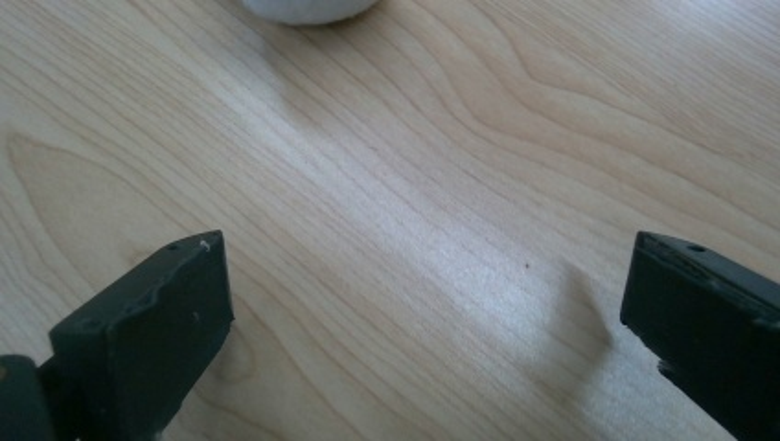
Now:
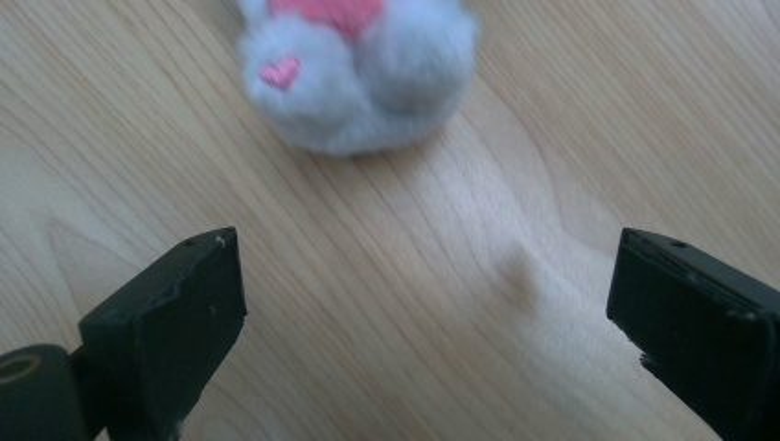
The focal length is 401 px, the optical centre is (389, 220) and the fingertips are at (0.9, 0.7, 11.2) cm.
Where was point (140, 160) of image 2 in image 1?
[105, 72]
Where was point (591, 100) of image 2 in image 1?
out of view
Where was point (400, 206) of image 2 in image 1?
[391, 98]
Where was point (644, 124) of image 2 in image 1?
out of view
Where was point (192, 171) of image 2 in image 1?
[160, 76]
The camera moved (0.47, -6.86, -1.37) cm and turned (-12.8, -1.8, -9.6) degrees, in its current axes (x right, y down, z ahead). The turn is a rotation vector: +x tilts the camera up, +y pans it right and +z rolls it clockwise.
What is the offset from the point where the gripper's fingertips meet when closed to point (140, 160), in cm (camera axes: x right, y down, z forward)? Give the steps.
In image 1: (105, 72)
Lens distortion: small
Without the rotation = (105, 72) rotated by (12.8, 1.8, 9.6) degrees = (127, -88)
Parallax in y = -88 - 160 = -248 px
Pixels from centre = -88 - 220 = -308 px
Depth = (focal length * move down - pixels from centre * move ahead) / parallax = (401 * (-6.86) - (-308) * (-1.37)) / (-248) = (-2750.86 - 421.96) / (-248) = -3172.82 / (-248) = 12.8 cm
Right of the camera = (x - centre x) * depth / focal length = (140 - 389) * 12.8 / 401 = -7.9 cm
Down from the camera = (y - centre y) * depth / focal length = (160 - 220) * 12.8 / 401 = -1.9 cm
From the fingertips = (right, down, depth) - fingertips = (-7.9, -1.9, 12.8) - (0.9, 0.7, 11.2) = (-8.8, -2.6, 1.6) cm
If I closed now, would that point be between the fingertips? no
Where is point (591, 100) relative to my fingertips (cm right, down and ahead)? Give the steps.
In image 1: out of view, so can't triangulate
Depth: about 13.1 cm
Right of the camera = (x - centre x) * depth / focal length = (591 - 389) * 13.1 / 401 = 6.6 cm
Down from the camera = (y - centre y) * depth / focal length = (100 - 220) * 13.1 / 401 = -3.9 cm
From the fingertips = (right, down, depth) - fingertips = (6.6, -3.9, 13.1) - (0.9, 0.7, 11.2) = (5.7, -4.6, 1.9) cm
If I closed now, would that point be between the fingertips? no
